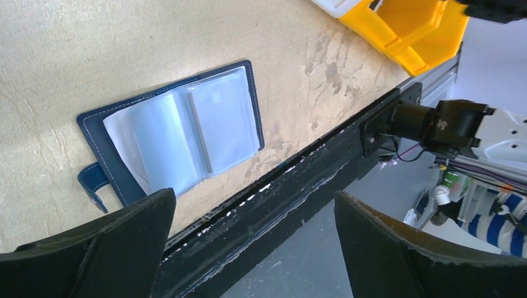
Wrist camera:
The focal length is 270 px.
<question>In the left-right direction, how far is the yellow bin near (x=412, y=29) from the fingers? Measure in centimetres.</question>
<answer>Maybe 19.6 centimetres right.</answer>
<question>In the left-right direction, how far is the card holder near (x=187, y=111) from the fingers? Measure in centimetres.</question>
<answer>Maybe 6.3 centimetres left.</answer>
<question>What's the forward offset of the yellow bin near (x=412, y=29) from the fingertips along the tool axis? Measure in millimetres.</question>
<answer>About 265 millimetres.</answer>
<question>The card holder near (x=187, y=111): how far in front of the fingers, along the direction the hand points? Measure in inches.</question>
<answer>Approx. 4.1 inches.</answer>
